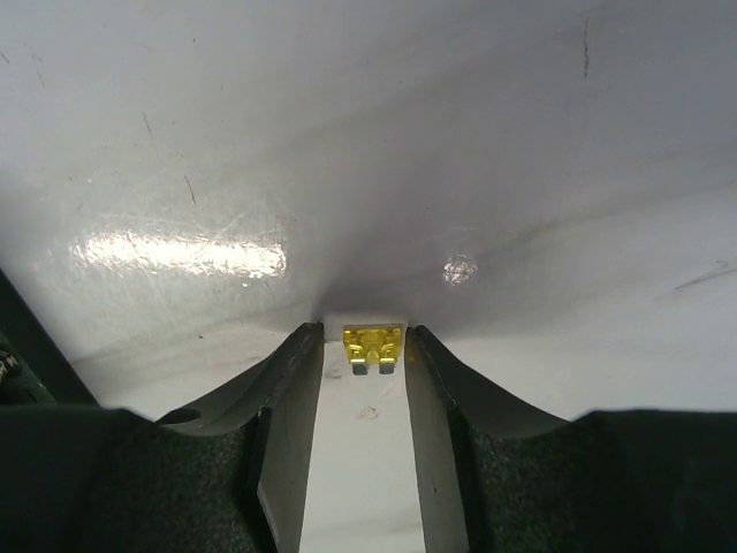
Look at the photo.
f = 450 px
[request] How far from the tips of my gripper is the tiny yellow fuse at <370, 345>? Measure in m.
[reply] 0.006 meters.
